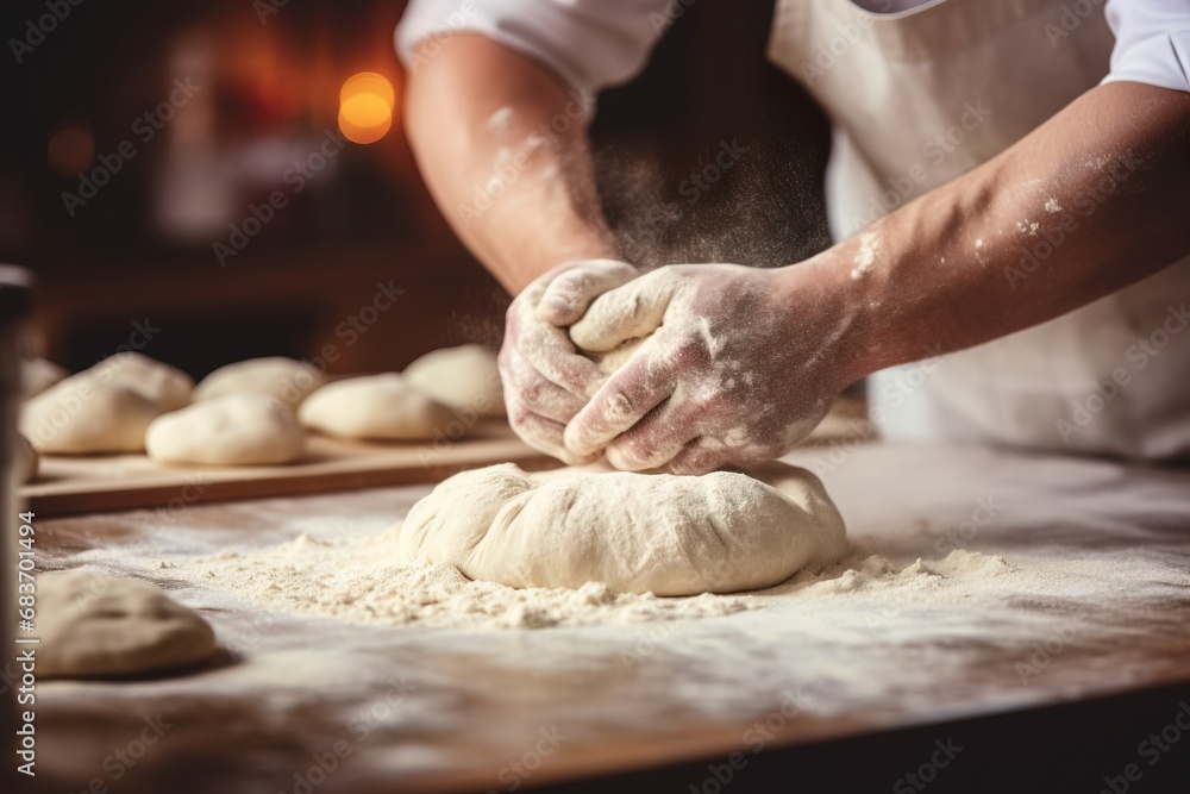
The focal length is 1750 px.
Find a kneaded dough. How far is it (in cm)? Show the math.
Position in the image: (626, 527)
Edge pixels: (401, 527), (844, 531)
Size in the image = sqrt((844 - 401)^2 + (531 - 527)^2) = 443 px
True size: about 22.5 cm
Distance from the camera = focal length * true size / size in the image = 1750 * 22.5 / 443 = 88.9 cm
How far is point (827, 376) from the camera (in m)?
0.934
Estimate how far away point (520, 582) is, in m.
0.883
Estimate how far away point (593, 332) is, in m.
0.941
